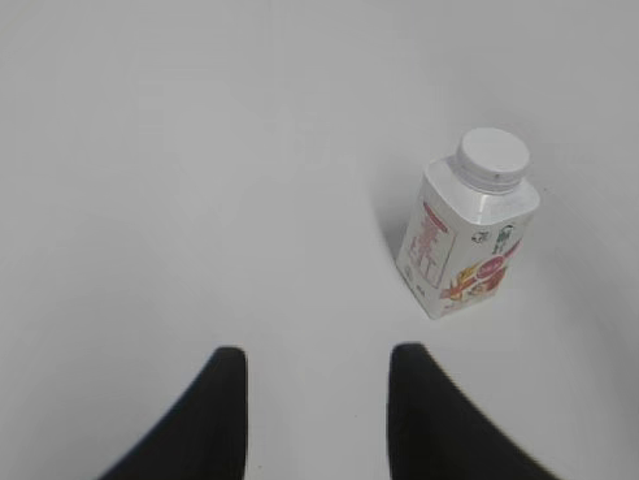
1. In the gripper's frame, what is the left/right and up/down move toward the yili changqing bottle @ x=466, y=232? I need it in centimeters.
8.9 cm right and 7.0 cm down
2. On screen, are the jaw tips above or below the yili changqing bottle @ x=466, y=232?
below
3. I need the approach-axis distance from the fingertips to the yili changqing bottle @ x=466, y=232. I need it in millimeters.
roughly 238 mm
